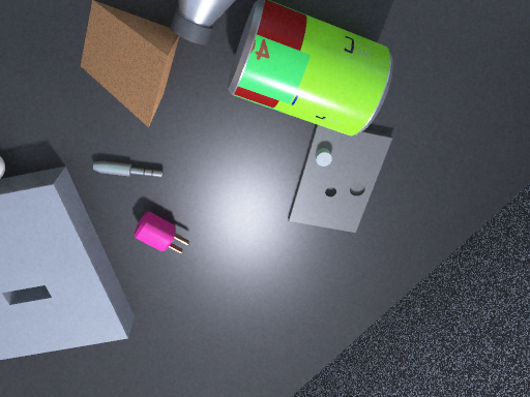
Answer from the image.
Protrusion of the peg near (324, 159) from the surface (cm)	0.9
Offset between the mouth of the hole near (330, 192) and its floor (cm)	0.7
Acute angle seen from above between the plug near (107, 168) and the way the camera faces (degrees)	78
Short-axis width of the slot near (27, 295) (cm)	1.7
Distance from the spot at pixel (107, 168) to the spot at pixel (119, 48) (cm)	12.1
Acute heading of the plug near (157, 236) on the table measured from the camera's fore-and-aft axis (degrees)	51
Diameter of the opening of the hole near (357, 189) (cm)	1.5
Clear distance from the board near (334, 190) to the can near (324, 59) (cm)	1.6
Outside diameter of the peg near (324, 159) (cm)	1.4
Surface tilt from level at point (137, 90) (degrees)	47
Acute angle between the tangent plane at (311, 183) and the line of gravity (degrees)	90
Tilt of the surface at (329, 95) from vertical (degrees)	85
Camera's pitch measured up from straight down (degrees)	31
